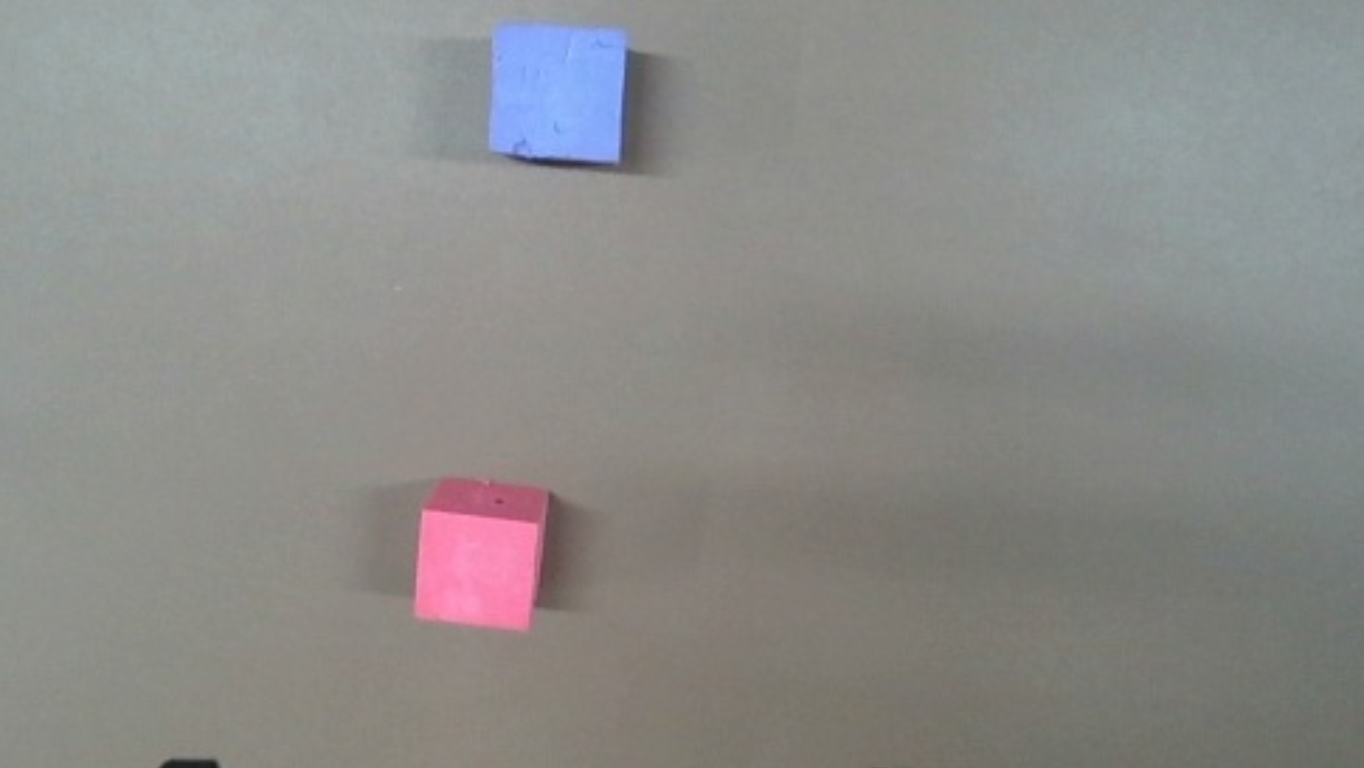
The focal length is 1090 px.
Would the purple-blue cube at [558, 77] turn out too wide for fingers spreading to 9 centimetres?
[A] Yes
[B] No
B
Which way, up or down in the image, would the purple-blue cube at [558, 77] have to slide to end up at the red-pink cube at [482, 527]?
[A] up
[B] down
B
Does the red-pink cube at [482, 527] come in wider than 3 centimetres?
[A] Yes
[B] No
A
